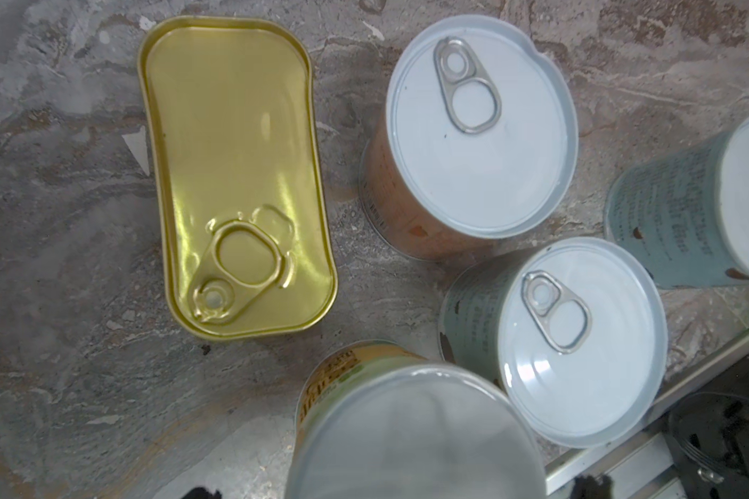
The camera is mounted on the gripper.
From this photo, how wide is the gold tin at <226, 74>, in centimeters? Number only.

5.3

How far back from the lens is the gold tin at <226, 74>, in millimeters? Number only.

122

